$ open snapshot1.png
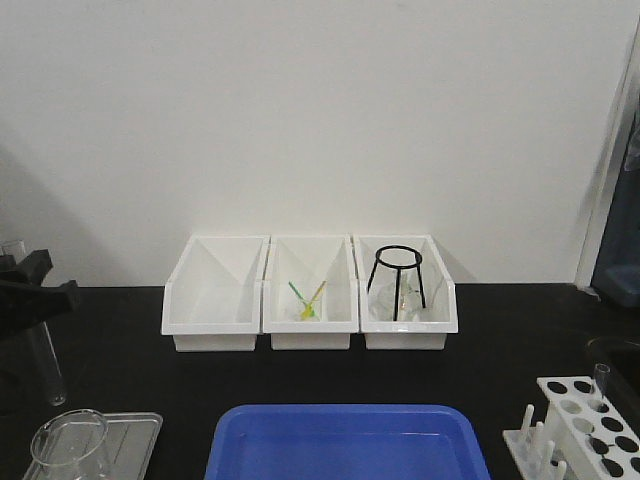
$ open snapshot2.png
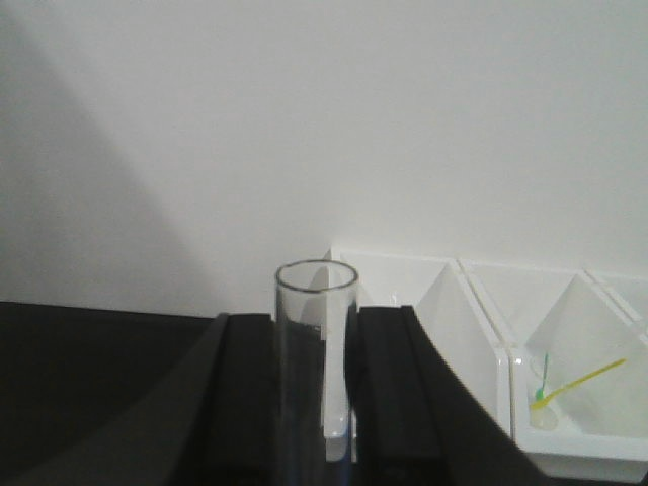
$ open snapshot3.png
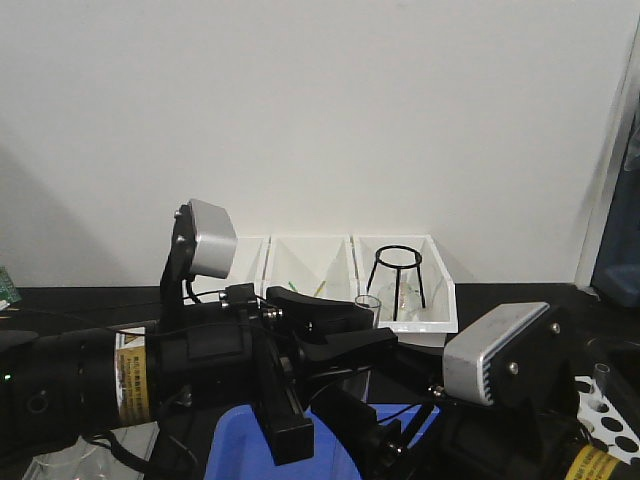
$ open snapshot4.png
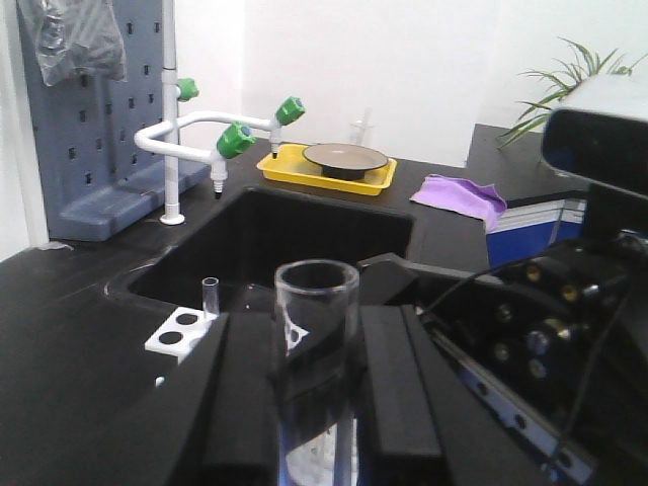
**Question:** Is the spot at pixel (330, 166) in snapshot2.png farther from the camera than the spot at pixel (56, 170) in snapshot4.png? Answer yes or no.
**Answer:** No

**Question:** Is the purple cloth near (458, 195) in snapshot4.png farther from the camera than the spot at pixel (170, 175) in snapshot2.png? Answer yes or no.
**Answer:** Yes

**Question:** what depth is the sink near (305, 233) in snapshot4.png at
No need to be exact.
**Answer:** 1.15 metres

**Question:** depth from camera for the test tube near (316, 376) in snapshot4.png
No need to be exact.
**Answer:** 0.11 metres

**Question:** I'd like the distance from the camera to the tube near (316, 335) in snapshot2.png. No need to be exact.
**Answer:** 0.10 metres

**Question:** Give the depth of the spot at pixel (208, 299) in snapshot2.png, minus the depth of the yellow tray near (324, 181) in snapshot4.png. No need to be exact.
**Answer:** -0.55 metres

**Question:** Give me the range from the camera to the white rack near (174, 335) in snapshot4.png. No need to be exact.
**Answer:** 0.50 metres

